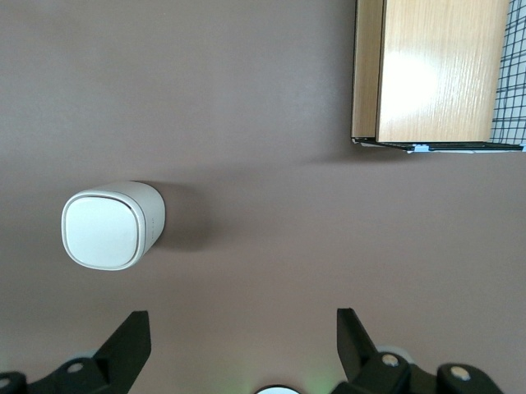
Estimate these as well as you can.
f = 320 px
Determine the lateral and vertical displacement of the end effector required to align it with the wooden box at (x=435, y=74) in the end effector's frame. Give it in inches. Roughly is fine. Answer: Right: 9 inches, up: 7 inches.
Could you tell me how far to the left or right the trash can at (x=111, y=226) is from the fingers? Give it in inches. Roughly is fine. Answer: Left: 9 inches.
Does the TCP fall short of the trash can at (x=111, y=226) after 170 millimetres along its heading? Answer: Yes.
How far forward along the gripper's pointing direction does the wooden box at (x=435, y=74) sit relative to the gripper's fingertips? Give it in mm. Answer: 288 millimetres.
